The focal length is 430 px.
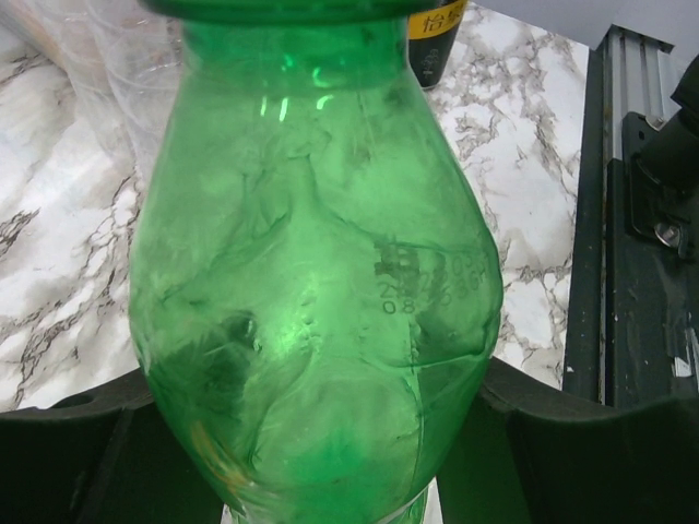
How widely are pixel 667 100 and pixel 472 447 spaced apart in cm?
63.5

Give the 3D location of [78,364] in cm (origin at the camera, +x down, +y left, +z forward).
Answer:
(5.5, 15.6, 24.1)

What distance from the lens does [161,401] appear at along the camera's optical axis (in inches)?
3.05

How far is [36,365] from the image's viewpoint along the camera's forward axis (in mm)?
237

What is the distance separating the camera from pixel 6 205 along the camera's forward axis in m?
0.288

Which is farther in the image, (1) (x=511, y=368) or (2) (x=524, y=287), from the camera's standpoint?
(2) (x=524, y=287)

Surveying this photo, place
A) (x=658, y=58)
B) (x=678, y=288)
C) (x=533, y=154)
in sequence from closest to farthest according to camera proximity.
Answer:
(x=678, y=288) < (x=533, y=154) < (x=658, y=58)

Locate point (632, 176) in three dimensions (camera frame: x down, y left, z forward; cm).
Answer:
(-9.1, -28.0, 42.2)

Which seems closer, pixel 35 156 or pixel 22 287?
pixel 22 287

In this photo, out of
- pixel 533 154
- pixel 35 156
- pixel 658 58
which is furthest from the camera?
pixel 658 58

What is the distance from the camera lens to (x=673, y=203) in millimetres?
403

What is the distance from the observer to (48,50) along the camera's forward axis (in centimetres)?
33.0

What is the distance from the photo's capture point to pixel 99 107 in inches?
11.06

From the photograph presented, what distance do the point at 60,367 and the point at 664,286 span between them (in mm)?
446

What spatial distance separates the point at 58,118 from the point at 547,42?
0.577m

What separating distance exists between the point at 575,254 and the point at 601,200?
0.298 feet

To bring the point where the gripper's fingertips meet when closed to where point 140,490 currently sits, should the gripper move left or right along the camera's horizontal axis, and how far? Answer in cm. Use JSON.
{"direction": "left", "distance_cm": 3.0}

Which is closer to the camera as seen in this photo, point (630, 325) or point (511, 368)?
point (511, 368)

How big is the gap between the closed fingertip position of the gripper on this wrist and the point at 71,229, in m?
0.234

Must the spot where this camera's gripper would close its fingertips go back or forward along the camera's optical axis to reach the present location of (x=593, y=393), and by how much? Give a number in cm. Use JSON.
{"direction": "forward", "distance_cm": 15.1}

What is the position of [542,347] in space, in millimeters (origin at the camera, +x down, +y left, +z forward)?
(57, -135, 302)

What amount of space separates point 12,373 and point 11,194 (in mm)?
134

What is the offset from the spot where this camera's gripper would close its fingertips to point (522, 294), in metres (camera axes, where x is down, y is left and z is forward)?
(0.002, -0.136, 0.176)

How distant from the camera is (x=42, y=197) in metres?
0.297

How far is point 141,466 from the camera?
72 mm

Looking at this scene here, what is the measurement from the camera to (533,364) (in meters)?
0.294
